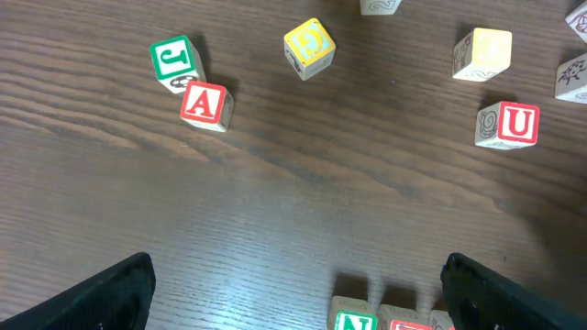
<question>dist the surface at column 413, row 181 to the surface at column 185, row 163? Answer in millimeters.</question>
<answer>191</answer>
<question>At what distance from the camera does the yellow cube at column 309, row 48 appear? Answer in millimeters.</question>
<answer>226</answer>
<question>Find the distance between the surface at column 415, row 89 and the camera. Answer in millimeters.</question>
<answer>255</answer>
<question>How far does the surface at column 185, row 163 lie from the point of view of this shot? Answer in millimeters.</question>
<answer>249</answer>
